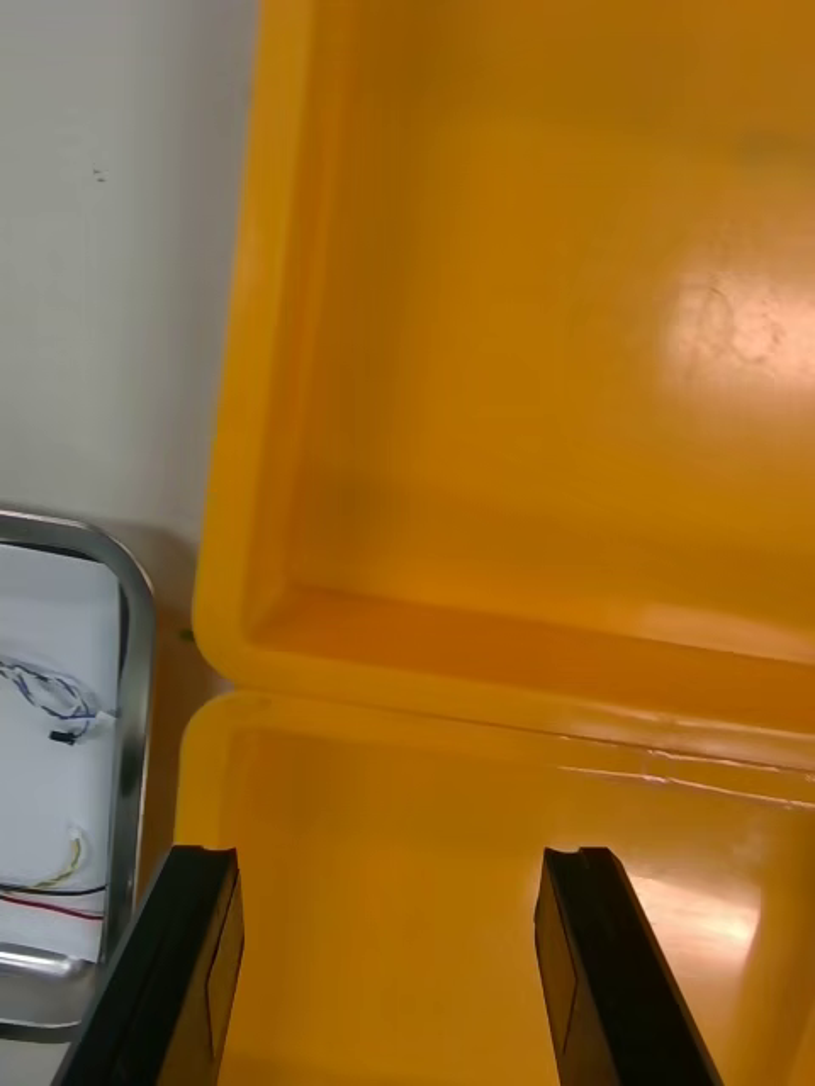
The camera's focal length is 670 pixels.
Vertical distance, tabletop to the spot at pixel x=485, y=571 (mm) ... 0
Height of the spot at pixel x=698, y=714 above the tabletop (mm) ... 64
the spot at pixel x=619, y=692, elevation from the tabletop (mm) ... 55
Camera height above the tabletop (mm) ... 285
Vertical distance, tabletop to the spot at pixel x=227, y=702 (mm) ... 67
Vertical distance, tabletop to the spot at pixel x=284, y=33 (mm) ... 67
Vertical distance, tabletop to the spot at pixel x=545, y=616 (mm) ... 0
